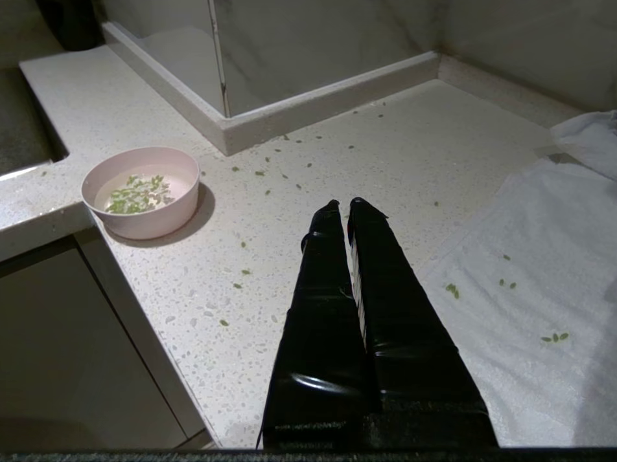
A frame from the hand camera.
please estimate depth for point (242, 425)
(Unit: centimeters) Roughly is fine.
Roughly 31 cm.

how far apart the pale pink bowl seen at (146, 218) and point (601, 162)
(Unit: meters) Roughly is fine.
0.51 m or so.

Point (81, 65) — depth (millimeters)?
748 mm, roughly.

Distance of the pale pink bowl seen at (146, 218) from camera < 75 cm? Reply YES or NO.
YES

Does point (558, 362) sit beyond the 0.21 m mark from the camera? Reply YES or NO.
YES

